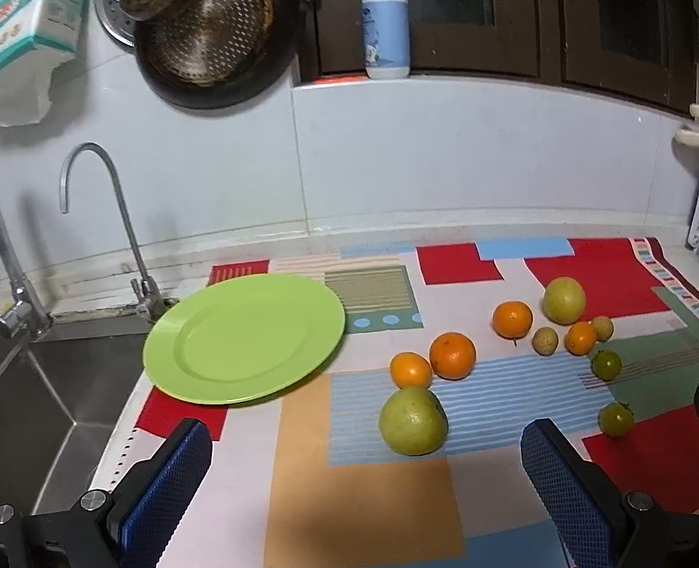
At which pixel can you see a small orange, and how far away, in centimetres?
(411, 370), 29.6 centimeters
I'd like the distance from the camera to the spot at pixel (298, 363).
I'd say 33.2 centimeters.
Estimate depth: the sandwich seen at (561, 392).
There isn't a sandwich in this view.
